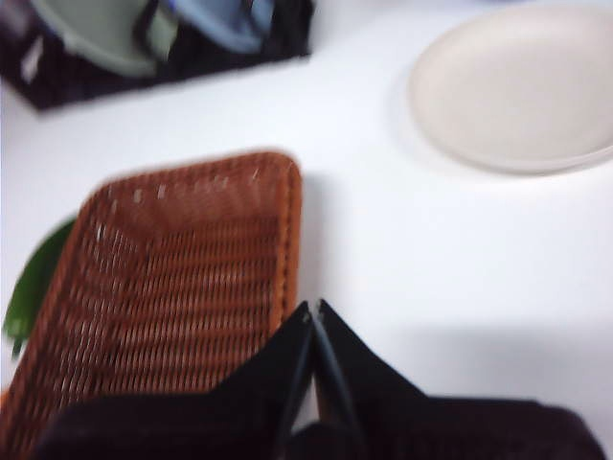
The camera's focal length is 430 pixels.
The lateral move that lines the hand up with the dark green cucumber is 24.1 cm left.
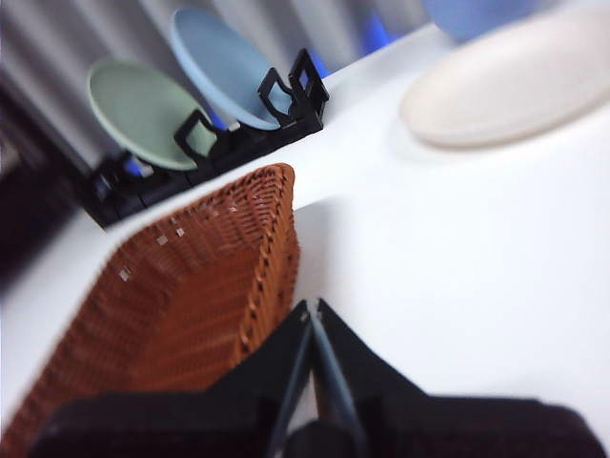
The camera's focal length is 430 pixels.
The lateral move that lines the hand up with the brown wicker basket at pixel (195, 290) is 10.7 cm left.
